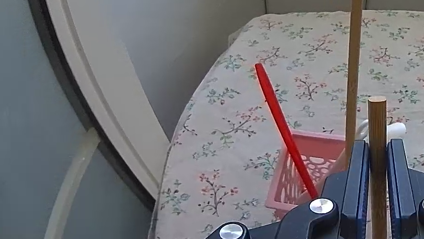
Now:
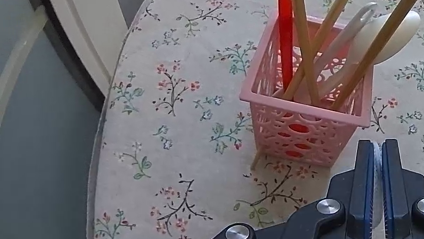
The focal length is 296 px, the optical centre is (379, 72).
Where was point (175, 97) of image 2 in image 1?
[218, 201]
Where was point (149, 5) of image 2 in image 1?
[186, 122]
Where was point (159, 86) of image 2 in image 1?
[202, 192]
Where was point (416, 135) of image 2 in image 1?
out of view
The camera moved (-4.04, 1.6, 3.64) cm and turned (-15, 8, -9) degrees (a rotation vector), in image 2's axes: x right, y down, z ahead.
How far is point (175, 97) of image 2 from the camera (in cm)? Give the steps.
In image 1: (218, 201)
Lens distortion: too large to triangulate
Depth ≈ 22.9 cm
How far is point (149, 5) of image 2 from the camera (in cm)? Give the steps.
In image 1: (186, 122)
Lens distortion: too large to triangulate
Depth ≈ 25.4 cm
